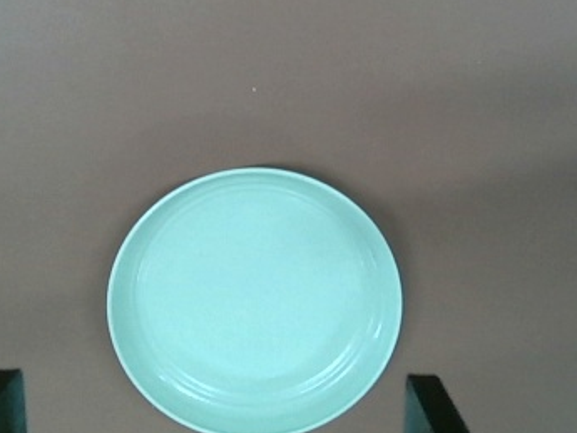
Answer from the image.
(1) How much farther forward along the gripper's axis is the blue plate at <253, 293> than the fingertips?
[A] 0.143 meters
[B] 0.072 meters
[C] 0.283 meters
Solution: C
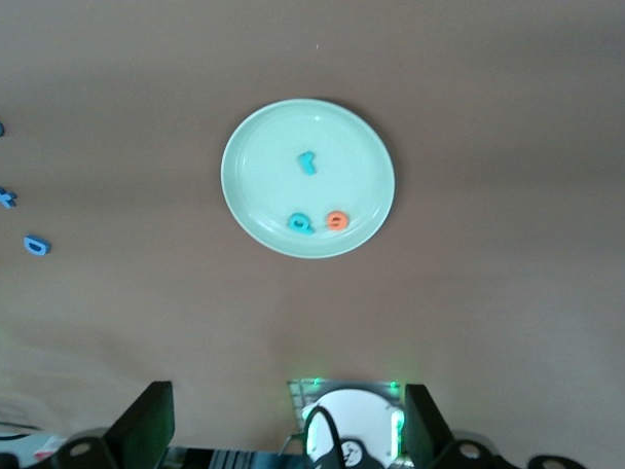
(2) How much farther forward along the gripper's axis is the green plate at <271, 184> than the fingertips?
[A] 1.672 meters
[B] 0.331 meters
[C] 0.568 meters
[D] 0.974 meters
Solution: B
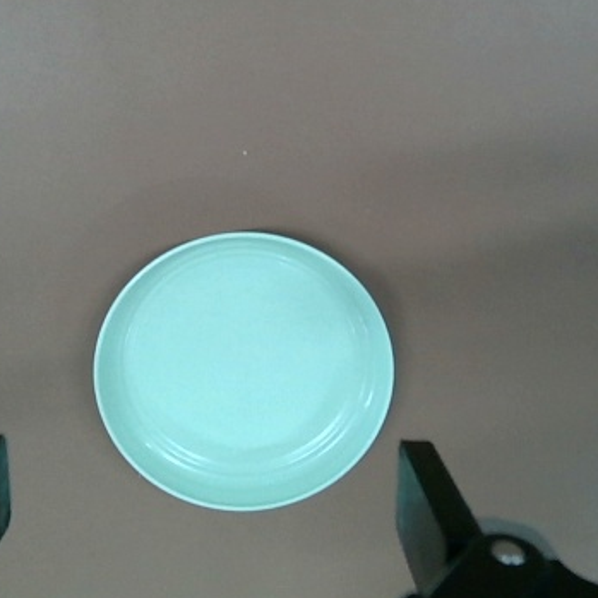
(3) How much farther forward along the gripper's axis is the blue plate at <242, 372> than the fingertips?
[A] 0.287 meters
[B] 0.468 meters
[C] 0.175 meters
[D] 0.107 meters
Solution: A
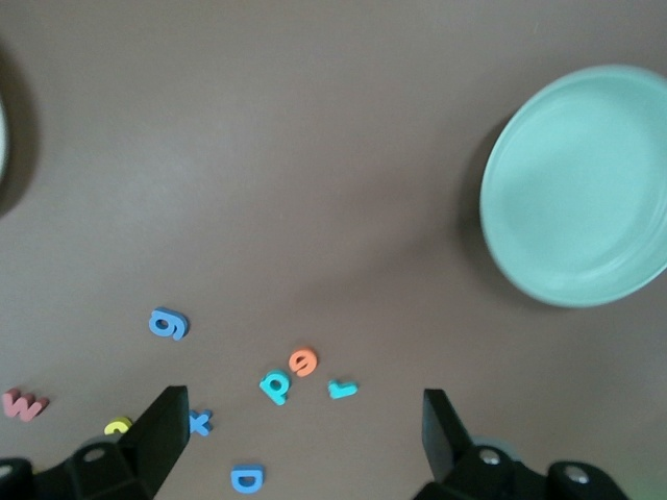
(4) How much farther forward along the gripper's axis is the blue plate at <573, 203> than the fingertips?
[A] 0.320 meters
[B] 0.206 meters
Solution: B
